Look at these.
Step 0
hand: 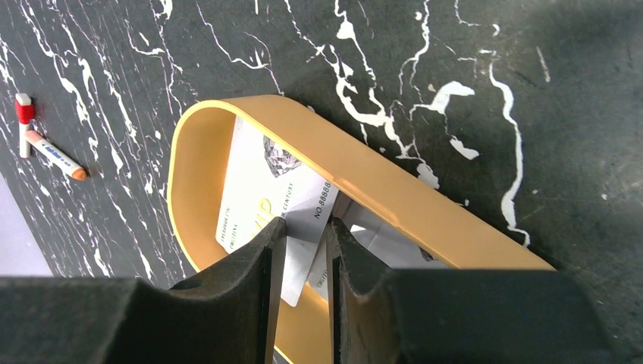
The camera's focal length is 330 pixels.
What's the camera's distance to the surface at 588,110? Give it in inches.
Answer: about 3.9 in
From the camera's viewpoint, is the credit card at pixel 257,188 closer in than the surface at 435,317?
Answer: no
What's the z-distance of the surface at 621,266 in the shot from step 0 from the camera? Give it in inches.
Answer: about 4.2 in
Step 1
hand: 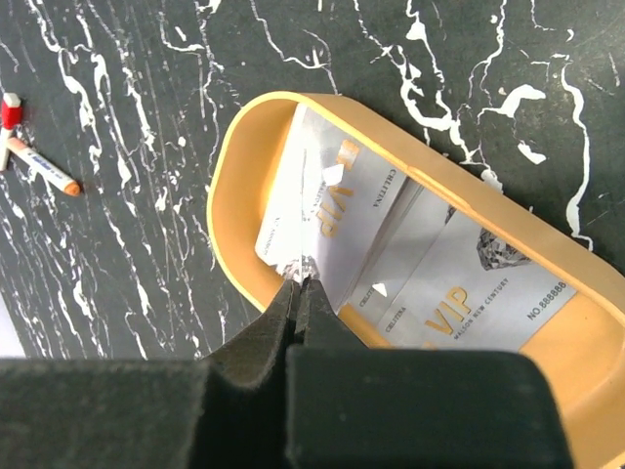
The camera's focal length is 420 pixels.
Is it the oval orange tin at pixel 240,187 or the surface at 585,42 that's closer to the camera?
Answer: the surface at 585,42
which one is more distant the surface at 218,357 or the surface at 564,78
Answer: the surface at 564,78
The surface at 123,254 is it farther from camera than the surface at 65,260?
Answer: no
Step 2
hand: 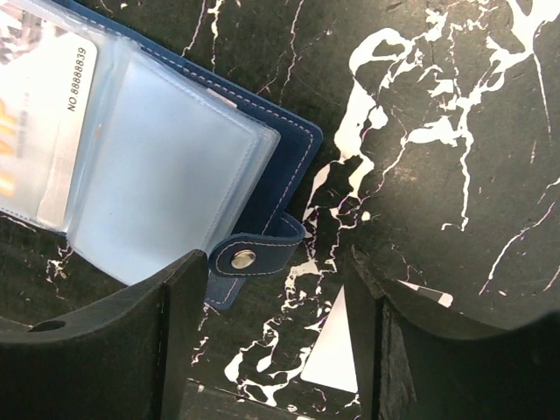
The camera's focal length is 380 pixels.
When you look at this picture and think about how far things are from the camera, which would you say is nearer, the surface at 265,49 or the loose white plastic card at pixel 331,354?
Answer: the surface at 265,49
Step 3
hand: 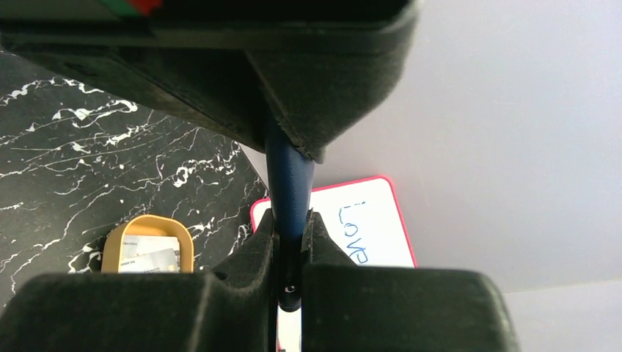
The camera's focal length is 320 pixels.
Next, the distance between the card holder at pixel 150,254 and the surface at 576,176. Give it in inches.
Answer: about 28.2 in
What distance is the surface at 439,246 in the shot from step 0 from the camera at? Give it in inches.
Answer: about 3.9 in
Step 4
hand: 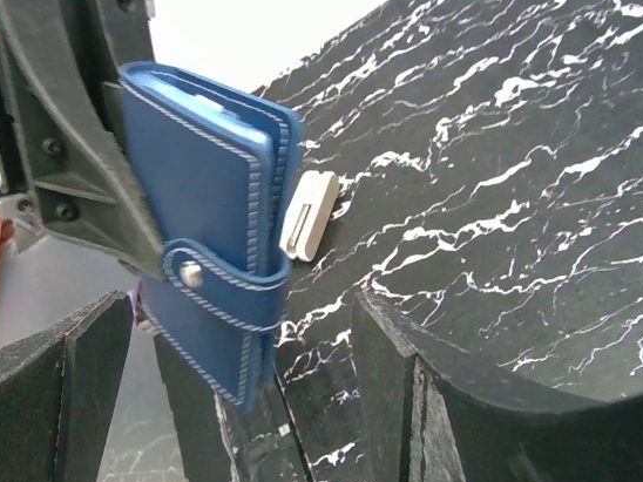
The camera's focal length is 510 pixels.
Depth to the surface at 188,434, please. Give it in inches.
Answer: about 19.7 in
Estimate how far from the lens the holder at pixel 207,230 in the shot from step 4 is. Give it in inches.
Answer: about 6.1 in
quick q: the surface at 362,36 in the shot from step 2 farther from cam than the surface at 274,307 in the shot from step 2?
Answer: no
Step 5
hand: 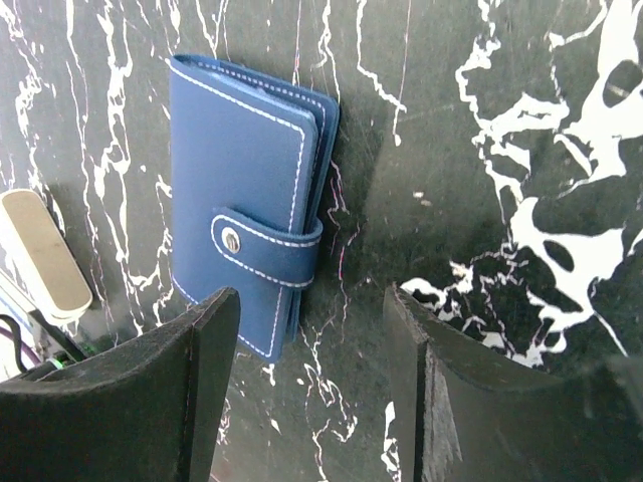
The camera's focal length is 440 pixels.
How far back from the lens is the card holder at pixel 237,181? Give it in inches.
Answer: about 6.1 in
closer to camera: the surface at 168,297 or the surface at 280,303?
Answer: the surface at 280,303
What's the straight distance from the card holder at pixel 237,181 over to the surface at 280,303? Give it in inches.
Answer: about 1.9 in
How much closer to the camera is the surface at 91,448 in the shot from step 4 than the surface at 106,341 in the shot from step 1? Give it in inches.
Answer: 12.8 in
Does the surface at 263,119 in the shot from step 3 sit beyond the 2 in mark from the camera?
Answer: yes
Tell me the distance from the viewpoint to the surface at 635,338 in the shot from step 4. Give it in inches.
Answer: about 15.9 in
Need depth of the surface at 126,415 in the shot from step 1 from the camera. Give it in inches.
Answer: about 1.2 in
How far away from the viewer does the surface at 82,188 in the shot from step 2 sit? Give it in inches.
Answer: about 6.4 in
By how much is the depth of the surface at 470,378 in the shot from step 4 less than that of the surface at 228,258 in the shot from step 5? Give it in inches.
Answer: 3.4 in
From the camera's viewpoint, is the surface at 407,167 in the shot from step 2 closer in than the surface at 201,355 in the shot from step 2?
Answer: yes
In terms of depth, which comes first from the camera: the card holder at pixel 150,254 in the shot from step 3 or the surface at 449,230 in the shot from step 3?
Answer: the card holder at pixel 150,254 in the shot from step 3
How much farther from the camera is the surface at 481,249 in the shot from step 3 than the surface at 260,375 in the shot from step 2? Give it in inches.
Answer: 18.0 in
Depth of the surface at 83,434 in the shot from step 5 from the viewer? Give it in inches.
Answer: about 2.1 in
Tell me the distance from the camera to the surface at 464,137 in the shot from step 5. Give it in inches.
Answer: about 4.7 in
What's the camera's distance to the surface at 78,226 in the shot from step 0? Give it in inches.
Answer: about 16.1 in
